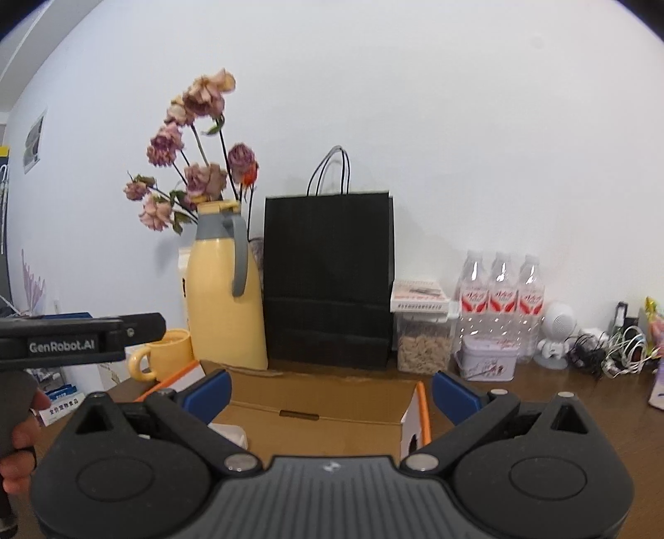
Camera distance of pixel x=478, y=467?
a: 0.05 metres
b: 0.03 metres
a
How far away does pixel x=149, y=429 sit from the point where this was shot?
a: 0.08 metres
b: 0.11 metres
a
Assess if pixel x=138, y=154 is at a larger distance from the camera than pixel x=456, y=134.
a: Yes
b: No
a
What's the extra depth of pixel x=299, y=185 beyond pixel x=302, y=215?
a: 0.05 metres
b: 0.01 metres
c: 0.09 metres
d: 0.03 metres
c
